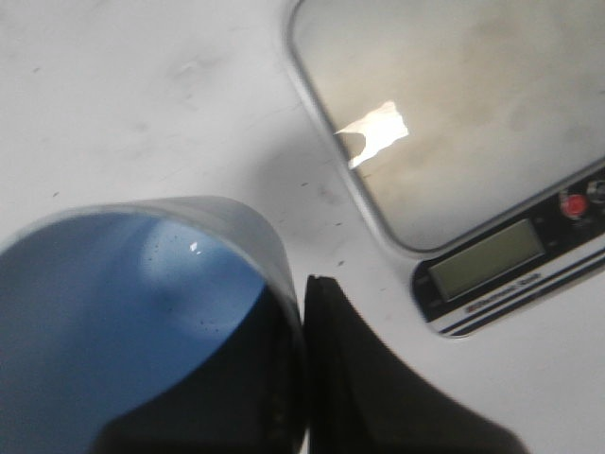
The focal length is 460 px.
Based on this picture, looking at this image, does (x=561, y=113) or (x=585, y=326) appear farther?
(x=585, y=326)

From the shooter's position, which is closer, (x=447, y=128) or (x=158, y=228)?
(x=158, y=228)

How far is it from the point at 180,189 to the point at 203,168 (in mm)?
19

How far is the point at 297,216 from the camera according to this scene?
26.7cm

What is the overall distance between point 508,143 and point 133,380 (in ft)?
0.615

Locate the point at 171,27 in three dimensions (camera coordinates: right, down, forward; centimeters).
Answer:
(-7.4, -10.0, 26.3)

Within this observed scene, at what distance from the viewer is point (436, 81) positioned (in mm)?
217

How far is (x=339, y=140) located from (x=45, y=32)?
18.4 centimetres

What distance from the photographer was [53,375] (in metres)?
0.133

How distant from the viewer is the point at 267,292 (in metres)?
0.116

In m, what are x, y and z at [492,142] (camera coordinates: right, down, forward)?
(0.090, -0.030, 0.220)

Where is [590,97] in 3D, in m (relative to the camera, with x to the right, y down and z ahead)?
(0.132, -0.050, 0.216)

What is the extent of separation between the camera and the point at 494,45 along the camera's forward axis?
0.214m

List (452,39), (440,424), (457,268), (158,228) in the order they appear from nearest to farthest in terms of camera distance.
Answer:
(440,424) < (158,228) < (452,39) < (457,268)

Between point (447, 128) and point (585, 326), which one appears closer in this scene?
point (447, 128)

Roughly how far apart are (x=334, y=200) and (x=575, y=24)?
5.60 inches

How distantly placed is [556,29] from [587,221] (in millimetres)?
96

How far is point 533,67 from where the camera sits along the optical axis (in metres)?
0.215

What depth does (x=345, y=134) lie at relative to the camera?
22.4cm

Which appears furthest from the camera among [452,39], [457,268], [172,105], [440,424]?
[172,105]

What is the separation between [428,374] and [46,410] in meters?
0.207

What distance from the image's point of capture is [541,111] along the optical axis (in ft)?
0.714

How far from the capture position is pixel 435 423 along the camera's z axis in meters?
0.062
